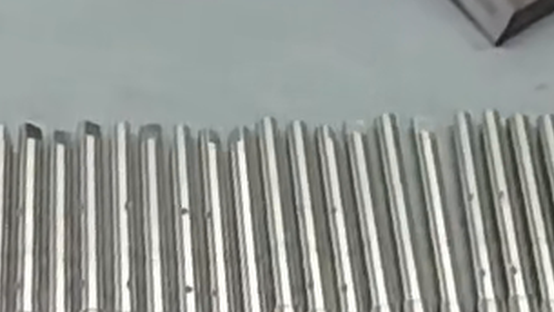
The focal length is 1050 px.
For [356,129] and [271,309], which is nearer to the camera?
[271,309]

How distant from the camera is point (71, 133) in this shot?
356 mm

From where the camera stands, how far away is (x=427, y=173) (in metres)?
0.361

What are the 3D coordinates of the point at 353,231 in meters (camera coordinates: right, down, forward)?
(0.025, 0.025, 0.345)

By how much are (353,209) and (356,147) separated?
0.025 meters

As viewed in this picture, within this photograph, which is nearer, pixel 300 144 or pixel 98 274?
pixel 98 274

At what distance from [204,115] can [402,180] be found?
0.234 feet

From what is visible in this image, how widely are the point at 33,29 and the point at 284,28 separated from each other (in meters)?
0.092

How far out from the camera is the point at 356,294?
13.07 inches

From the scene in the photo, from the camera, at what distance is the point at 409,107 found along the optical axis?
1.230 feet

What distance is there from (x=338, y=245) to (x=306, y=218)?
1.4 cm

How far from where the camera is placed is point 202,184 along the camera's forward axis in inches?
13.75

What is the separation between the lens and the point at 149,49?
1.244 ft

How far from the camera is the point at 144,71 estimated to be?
0.373 meters

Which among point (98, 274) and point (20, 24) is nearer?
point (98, 274)

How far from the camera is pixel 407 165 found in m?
0.361

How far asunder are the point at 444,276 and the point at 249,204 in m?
0.066

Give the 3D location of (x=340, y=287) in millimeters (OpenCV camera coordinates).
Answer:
(20, 42, 333)

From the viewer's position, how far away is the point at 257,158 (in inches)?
14.09

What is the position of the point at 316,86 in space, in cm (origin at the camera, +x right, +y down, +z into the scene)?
(1.4, -2.5, 37.6)

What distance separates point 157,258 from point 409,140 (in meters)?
0.098
